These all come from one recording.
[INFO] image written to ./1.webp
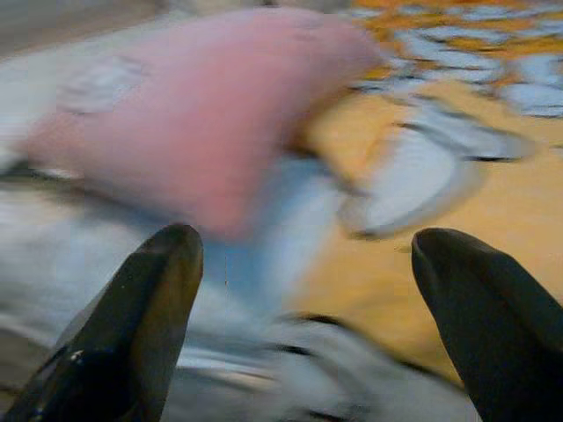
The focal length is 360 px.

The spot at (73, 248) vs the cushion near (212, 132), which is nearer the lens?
cushion near (212, 132)
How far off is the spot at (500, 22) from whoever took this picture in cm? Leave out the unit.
81.6
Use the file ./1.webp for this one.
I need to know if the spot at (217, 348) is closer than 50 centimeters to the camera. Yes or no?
yes
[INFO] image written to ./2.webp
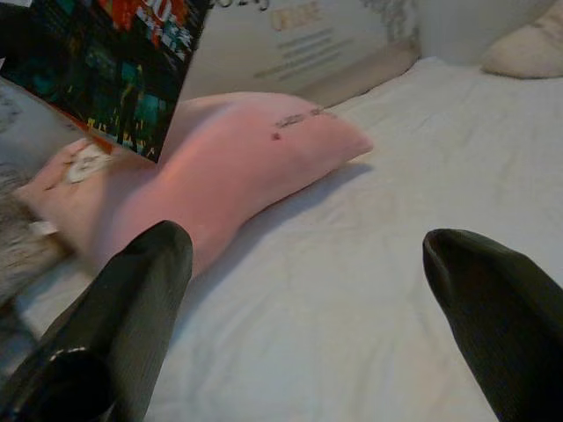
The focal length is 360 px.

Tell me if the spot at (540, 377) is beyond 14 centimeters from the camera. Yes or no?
no
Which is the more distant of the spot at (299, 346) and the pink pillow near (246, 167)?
pink pillow near (246, 167)
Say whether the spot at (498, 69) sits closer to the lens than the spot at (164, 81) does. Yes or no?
no
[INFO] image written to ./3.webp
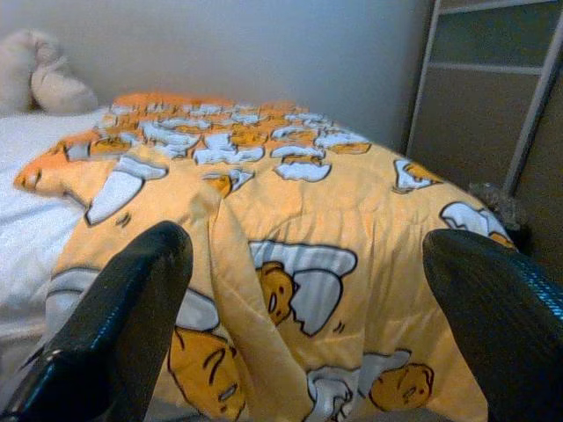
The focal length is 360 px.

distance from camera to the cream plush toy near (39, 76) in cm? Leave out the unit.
129.6
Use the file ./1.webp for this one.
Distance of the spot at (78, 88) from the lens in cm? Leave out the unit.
35.8
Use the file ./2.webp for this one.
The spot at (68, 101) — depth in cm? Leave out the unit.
26.4
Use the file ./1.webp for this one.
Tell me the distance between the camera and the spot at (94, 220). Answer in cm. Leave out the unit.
38.1
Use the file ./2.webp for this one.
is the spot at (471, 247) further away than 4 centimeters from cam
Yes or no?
yes
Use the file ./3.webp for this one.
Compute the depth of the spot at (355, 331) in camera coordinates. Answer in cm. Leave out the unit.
57.0
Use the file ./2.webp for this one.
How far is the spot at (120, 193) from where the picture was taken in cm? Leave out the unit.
36.6
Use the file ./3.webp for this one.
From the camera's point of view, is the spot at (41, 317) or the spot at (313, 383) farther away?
spot at (313, 383)
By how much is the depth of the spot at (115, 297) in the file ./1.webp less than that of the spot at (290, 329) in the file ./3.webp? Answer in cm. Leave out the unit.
47.9
